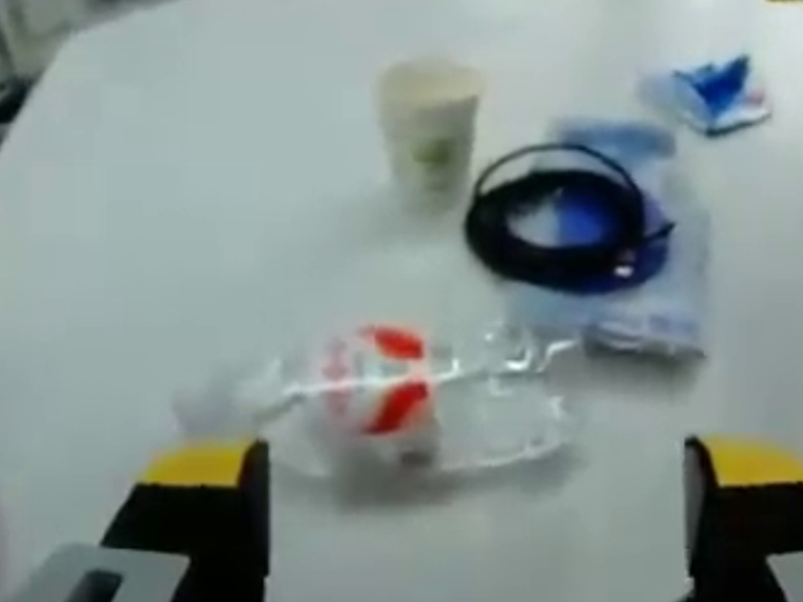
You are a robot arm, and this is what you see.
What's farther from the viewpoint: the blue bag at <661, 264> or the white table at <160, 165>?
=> The white table
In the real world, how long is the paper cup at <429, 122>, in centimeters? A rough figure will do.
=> ~10 centimeters
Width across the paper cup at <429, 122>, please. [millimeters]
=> ~58 millimeters
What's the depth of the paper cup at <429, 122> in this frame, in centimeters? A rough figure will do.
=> ~30 centimeters
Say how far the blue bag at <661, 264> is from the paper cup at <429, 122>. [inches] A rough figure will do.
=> ~6 inches
